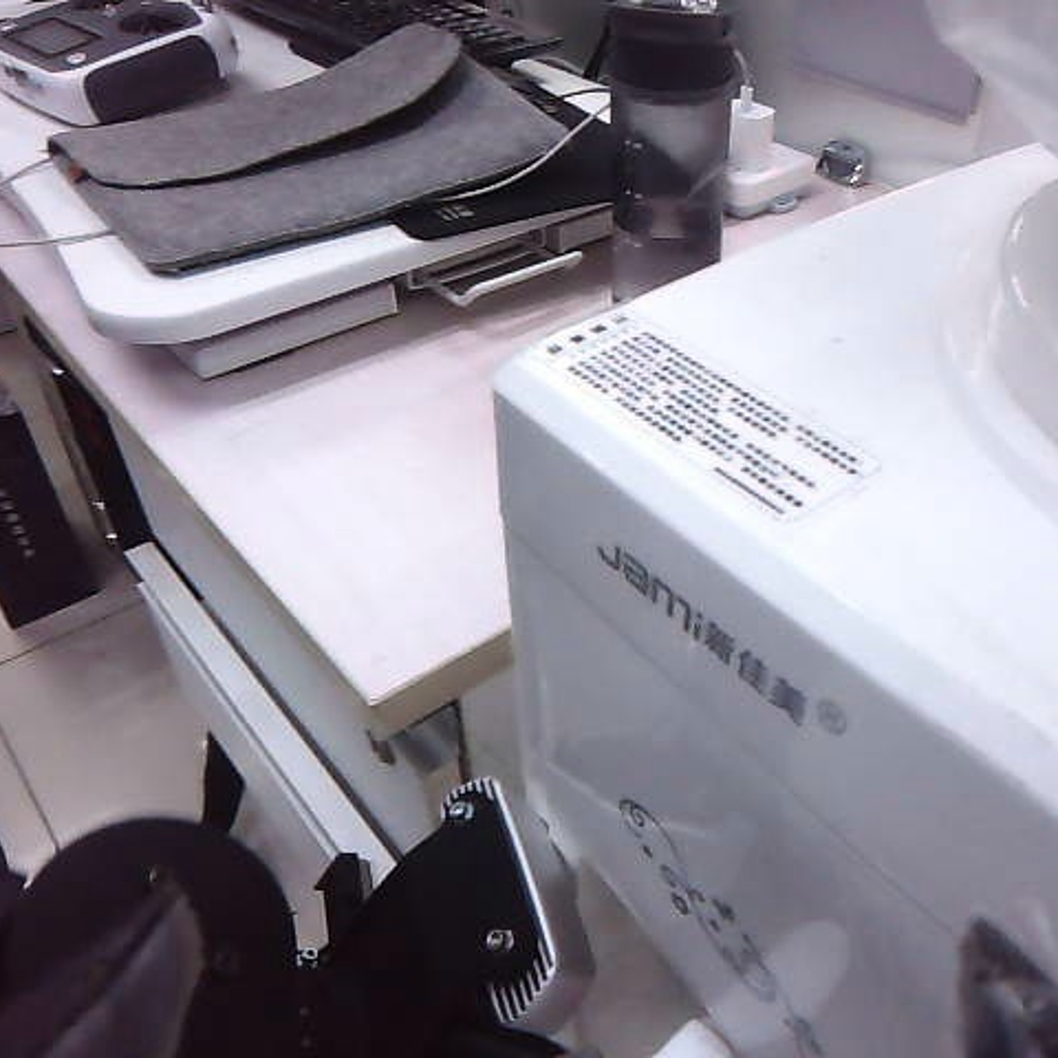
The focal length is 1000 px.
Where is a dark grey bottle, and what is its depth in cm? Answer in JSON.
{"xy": [668, 144], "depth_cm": 56.7}
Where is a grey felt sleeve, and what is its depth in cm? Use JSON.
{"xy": [300, 133], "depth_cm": 67.7}
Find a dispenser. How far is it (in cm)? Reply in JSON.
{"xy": [873, 574], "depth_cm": 17.2}
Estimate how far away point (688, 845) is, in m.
0.234
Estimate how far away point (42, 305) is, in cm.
64.4
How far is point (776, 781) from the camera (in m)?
0.193
